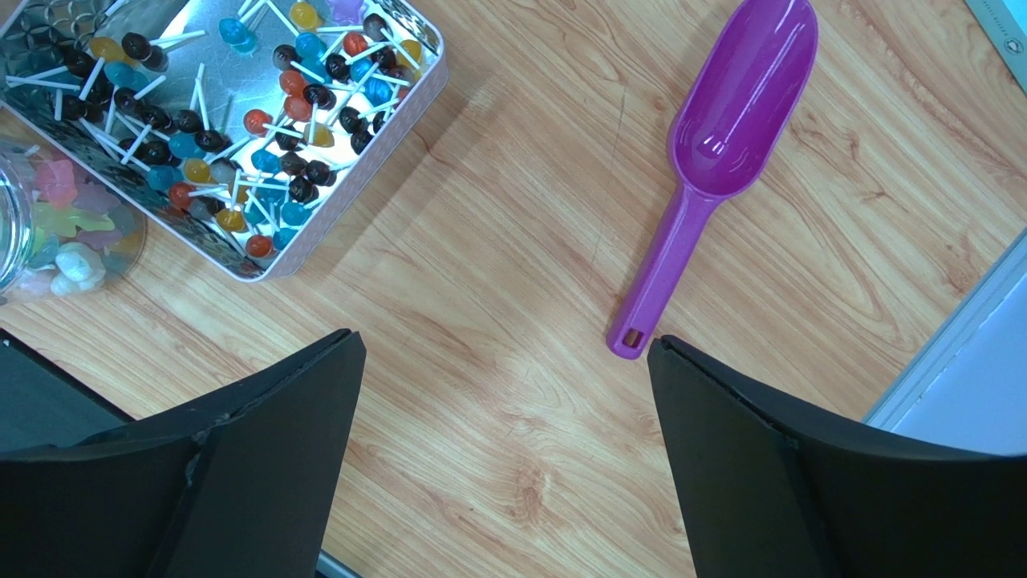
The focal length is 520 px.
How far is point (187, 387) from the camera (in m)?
0.32
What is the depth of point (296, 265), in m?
0.31
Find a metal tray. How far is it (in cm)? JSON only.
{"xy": [51, 25], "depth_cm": 27.4}
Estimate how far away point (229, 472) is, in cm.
7.9
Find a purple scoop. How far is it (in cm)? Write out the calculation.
Pixel: (750, 83)
Opposite edges: (668, 155), (741, 192)
Size in pixels = √((741 - 668)² + (192 - 155)²) = 82 px
Real size ≈ 5.0 cm
Depth = focal length × real size / size in pixels = 520 × 5.0 / 82 = 31.7 cm
